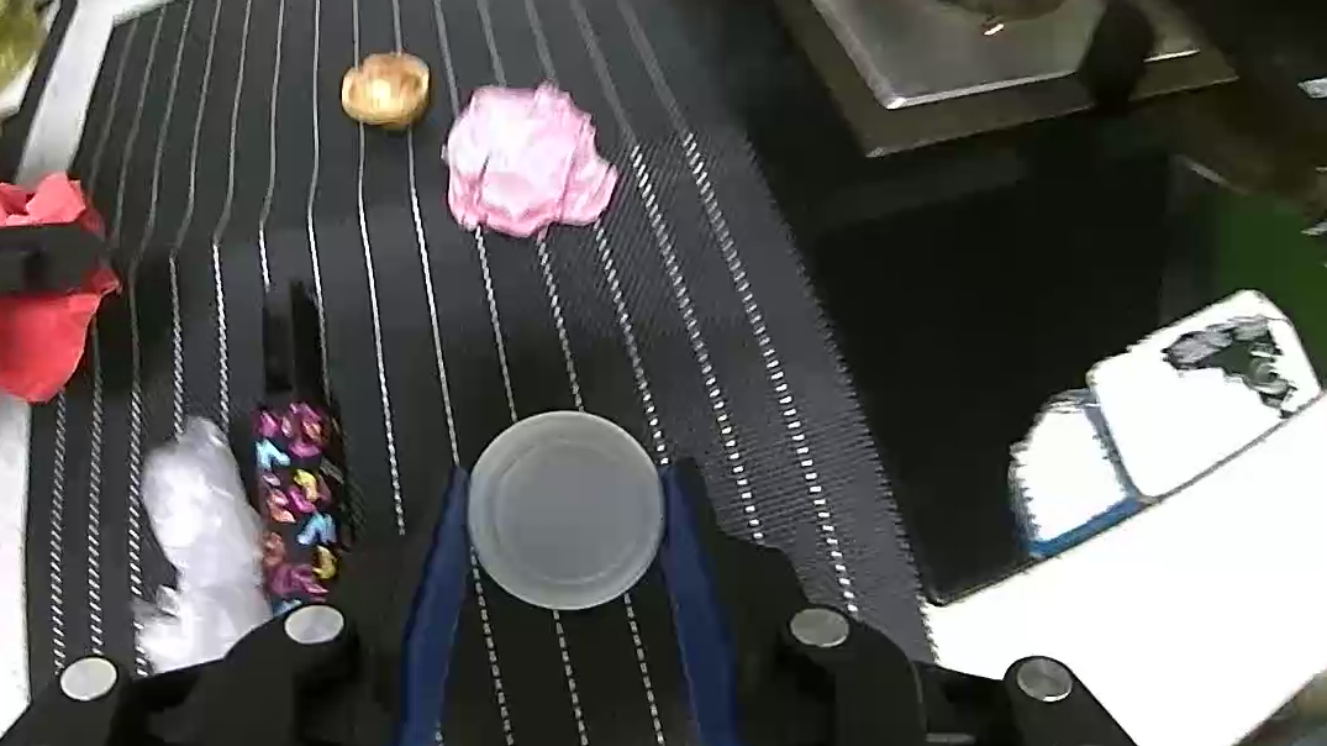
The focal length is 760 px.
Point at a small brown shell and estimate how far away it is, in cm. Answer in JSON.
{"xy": [384, 90], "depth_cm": 28.7}
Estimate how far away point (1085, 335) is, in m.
0.205
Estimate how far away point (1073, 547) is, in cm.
17.8
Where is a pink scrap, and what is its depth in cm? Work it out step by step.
Pixel: (528, 168)
Opposite edges: (447, 164), (601, 157)
Size in pixels = √((601 - 447)² + (164 - 157)²) = 154 px
Physical size ≈ 5.0 cm
Depth = focal length × physical size / size in pixels = 760 × 5.0 / 154 = 24.7 cm
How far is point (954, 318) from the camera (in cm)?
21.7
